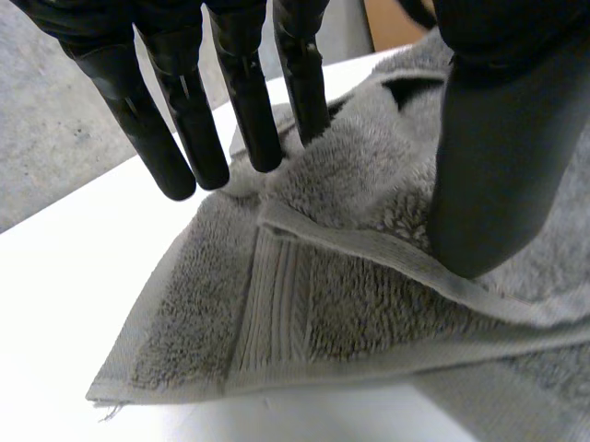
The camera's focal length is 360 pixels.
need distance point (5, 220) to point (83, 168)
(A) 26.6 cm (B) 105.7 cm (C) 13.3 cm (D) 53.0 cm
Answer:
C
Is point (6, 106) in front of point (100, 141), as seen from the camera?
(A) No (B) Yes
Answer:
B
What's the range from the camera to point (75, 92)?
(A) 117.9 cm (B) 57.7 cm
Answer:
B
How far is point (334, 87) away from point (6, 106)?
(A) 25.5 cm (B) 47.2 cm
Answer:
B
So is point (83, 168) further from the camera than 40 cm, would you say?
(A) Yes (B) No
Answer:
A
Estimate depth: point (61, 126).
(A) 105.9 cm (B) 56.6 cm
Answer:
B
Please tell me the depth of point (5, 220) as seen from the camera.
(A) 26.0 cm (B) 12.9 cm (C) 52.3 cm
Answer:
C
